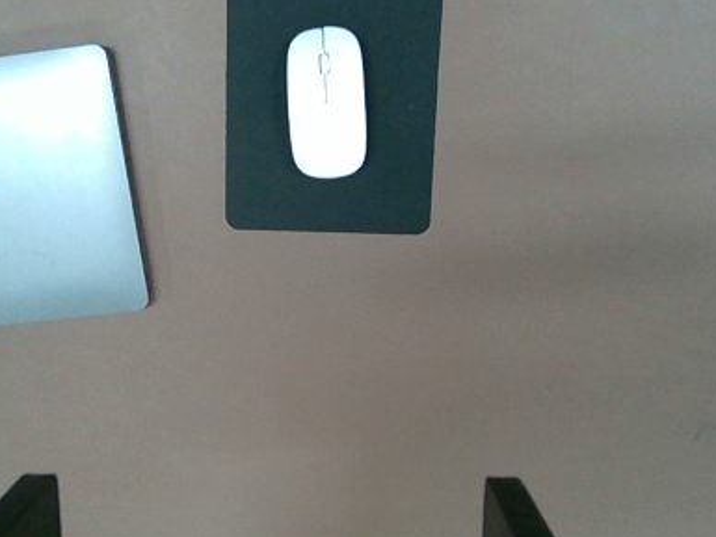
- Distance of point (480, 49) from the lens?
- From the lens, point (480, 49) is about 55.7 cm away.
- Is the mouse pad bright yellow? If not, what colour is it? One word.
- Black
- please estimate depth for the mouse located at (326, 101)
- The depth of the mouse located at (326, 101) is 53.2 cm.
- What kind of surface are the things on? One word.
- Table
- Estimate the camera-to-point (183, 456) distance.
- Point (183, 456) has a depth from the camera of 62.5 cm.
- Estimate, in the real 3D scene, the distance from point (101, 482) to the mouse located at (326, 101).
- The actual distance between point (101, 482) and the mouse located at (326, 101) is close to 38.5 cm.
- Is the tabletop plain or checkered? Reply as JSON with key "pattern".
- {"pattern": "plain"}
